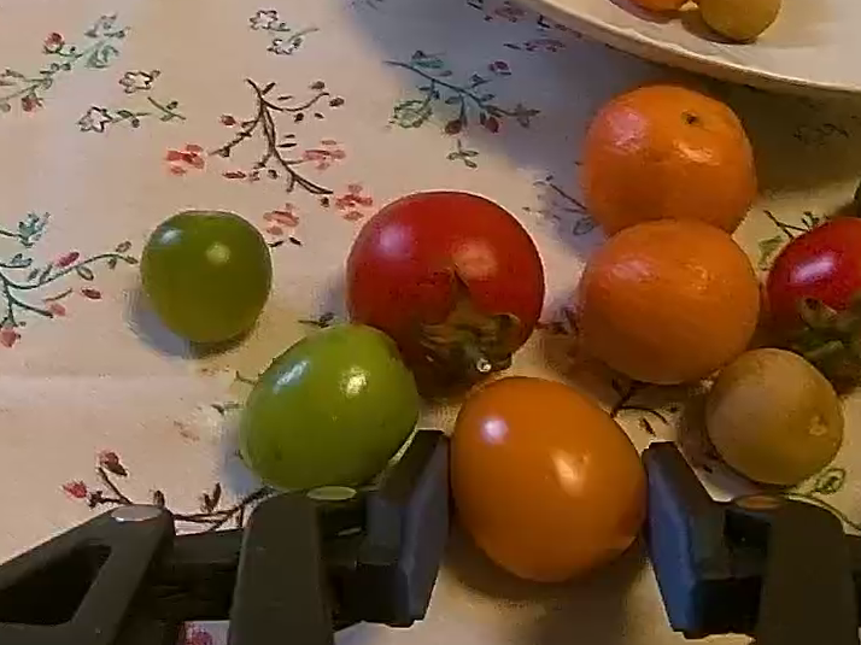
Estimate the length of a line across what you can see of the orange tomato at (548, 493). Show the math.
True span: about 3.3 cm
Opposite edges: (548, 381), (548, 581)
Span in the image = 581 - 381 = 200 px
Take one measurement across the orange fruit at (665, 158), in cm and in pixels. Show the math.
True span: about 4.0 cm
Opposite edges: (581, 159), (752, 157)
Span in the image = sqrt((752 - 581)^2 + (159 - 157)^2) = 171 px
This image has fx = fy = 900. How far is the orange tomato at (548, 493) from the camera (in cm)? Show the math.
Depth = focal length * true span / span in the image = 900 * 3.3 / 200 = 14.8 cm
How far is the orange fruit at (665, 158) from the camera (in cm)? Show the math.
Depth = focal length * true span / span in the image = 900 * 4.0 / 171 = 21.1 cm
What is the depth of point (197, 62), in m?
0.241
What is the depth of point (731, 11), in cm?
27.3
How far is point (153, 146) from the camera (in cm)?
21.5
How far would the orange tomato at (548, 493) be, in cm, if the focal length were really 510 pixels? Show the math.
Depth = focal length * true span / span in the image = 510 * 3.3 / 200 = 8.4 cm
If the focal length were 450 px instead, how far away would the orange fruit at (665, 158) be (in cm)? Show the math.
Depth = focal length * true span / span in the image = 450 * 4.0 / 171 = 10.5 cm
